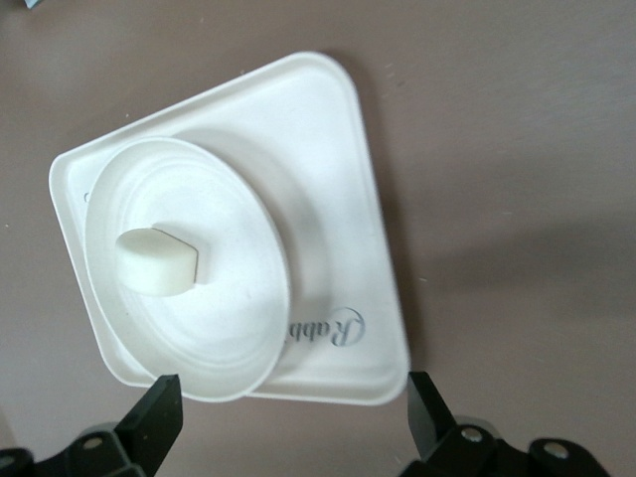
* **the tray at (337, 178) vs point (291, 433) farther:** point (291, 433)
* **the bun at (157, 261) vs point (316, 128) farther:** the bun at (157, 261)
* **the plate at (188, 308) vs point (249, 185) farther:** the plate at (188, 308)
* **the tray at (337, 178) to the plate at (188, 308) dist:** 17.5 cm
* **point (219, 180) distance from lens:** 27.7 cm
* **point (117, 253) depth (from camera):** 28.2 cm
